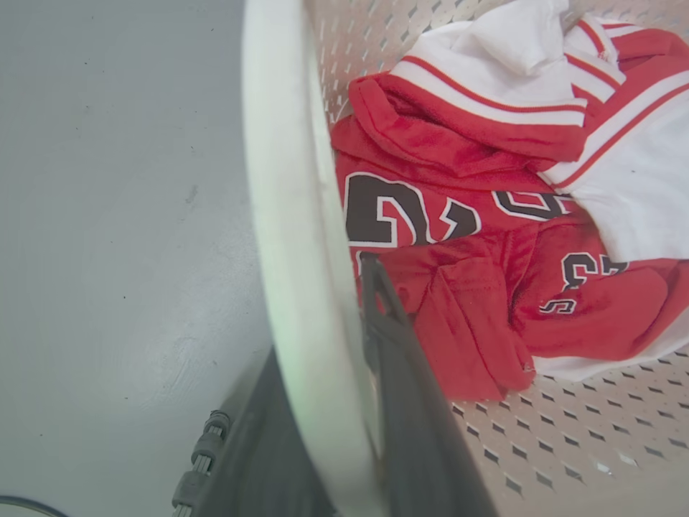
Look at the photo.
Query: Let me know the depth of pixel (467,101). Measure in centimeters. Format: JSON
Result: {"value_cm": 20.7}
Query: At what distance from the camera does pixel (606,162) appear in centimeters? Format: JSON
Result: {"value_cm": 21.1}
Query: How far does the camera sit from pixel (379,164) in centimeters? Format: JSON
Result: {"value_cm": 22.7}
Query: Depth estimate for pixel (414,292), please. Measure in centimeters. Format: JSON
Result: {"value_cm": 23.2}
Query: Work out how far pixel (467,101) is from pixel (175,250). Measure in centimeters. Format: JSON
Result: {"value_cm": 21.3}
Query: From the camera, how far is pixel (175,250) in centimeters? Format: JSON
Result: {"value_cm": 24.2}
